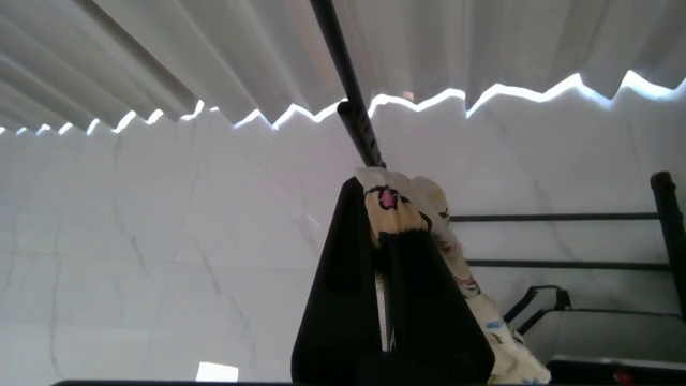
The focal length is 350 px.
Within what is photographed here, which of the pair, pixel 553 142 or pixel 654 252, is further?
pixel 553 142

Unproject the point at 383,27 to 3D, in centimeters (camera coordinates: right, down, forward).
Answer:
(13.0, -50.5, 105.0)

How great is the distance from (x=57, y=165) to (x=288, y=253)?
137.6 centimetres

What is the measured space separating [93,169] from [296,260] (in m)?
1.160

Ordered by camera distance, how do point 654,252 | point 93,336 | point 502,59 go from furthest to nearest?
point 93,336 > point 502,59 > point 654,252

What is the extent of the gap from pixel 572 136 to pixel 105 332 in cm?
180.2

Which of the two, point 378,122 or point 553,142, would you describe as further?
point 378,122

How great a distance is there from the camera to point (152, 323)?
1.272 metres

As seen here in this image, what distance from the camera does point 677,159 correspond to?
39.70 inches

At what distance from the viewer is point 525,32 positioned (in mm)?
1011

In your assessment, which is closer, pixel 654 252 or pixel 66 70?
pixel 654 252

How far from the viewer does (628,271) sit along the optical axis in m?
0.943

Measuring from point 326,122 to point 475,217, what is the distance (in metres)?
0.667

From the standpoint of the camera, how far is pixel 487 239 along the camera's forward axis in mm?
1078

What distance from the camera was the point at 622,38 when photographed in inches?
38.03

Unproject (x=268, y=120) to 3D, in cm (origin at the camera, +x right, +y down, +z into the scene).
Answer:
(-30.0, -30.8, 145.9)

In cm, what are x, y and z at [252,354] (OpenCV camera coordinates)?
(-28.7, 52.6, 113.5)

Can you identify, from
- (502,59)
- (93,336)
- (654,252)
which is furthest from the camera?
(93,336)

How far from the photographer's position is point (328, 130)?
137.6 centimetres

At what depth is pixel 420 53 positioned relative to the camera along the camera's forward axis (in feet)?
3.672

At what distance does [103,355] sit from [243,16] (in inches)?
51.23

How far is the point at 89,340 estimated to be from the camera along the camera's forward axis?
1.313 m

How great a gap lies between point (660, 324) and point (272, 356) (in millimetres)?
1058
